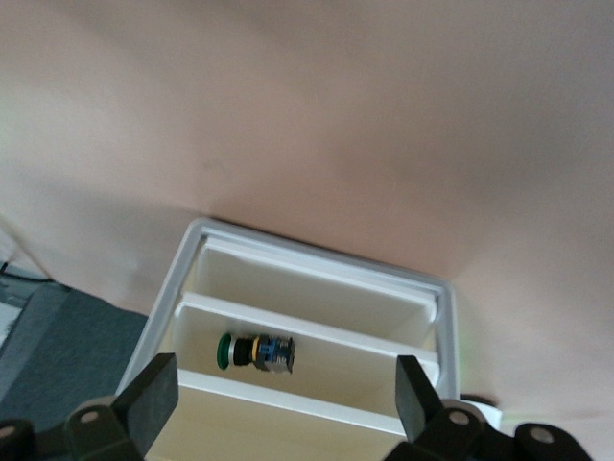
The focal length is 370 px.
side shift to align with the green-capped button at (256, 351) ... 44 mm left
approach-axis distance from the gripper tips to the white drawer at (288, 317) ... 182 mm
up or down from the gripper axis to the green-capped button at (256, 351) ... down
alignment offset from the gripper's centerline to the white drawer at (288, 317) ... 10 mm left, 31 mm down
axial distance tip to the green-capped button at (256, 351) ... 207 mm
